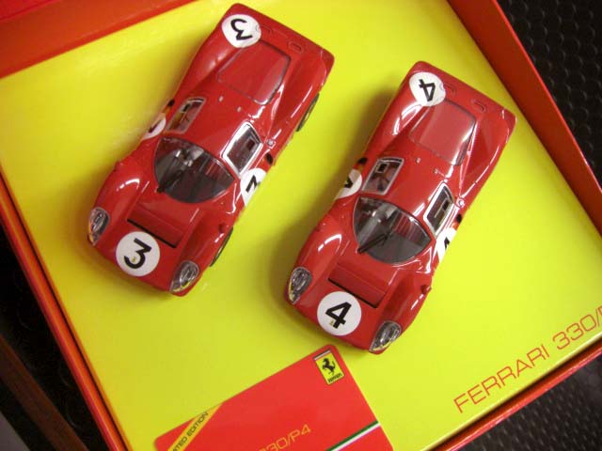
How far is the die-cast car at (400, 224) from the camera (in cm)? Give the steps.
Endpoints: (470, 87), (328, 334)
Physical size ≈ 12.7 cm
Size in pixels = √((470 - 328)² + (334 - 87)²) = 285 px
Focal length ≈ 660 px
Distance = focal length × physical size / size in pixels = 660 × 12.7 / 285 = 29.4 cm
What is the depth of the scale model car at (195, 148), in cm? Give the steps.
Endpoints: (285, 25), (127, 272)
Physical size ≈ 12.9 cm
Size in pixels = √((285 - 127)² + (272 - 25)²) = 293 px
Distance = focal length × physical size / size in pixels = 660 × 12.9 / 293 = 29.1 cm
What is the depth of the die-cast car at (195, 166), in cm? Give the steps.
Endpoints: (285, 25), (127, 272)
Physical size ≈ 12.9 cm
Size in pixels = √((285 - 127)² + (272 - 25)²) = 293 px
Distance = focal length × physical size / size in pixels = 660 × 12.9 / 293 = 29.1 cm
